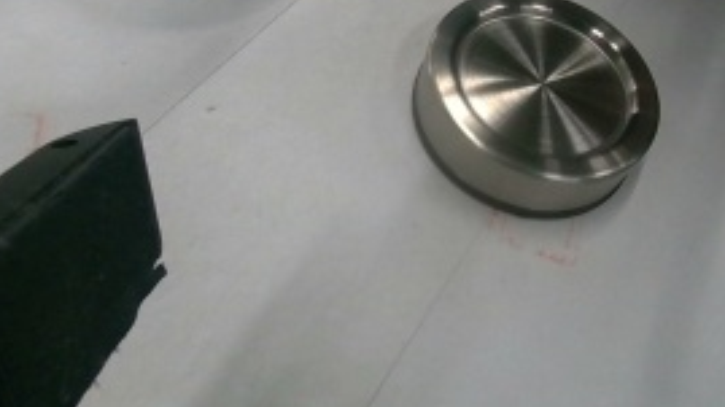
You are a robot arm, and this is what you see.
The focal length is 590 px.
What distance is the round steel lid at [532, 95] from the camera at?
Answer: Approx. 17 cm.
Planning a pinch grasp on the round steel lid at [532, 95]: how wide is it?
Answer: Approx. 7 cm.
